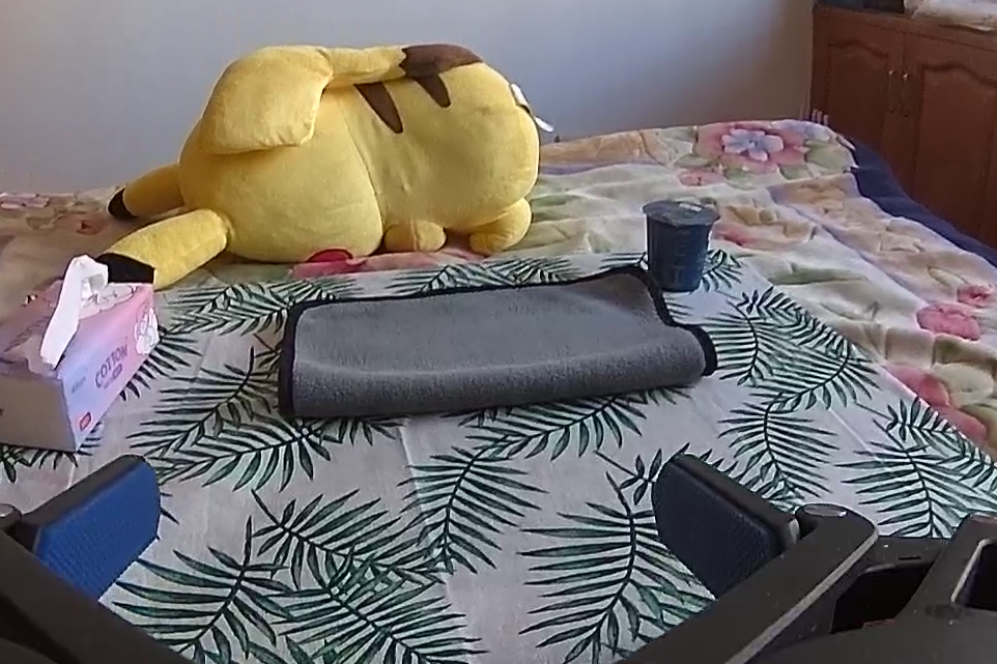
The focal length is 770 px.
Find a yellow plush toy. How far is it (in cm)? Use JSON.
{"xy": [362, 152], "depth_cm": 79.9}
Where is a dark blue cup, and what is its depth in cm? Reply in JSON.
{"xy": [678, 227], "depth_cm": 63.8}
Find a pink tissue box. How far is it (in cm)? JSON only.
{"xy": [17, 405], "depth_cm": 44.3}
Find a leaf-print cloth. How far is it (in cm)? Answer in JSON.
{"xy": [494, 541], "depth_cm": 37.8}
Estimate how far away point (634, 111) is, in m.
1.895
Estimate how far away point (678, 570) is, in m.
0.338
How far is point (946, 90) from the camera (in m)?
1.366
